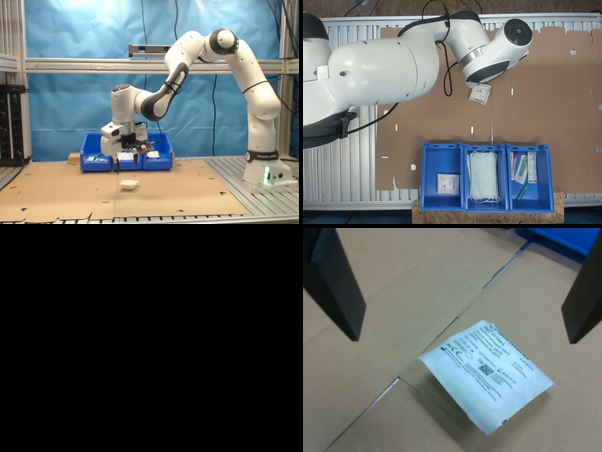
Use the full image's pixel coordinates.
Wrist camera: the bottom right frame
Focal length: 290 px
The span of the cotton packet seen at [487, 373] from edge to edge is 68mm.
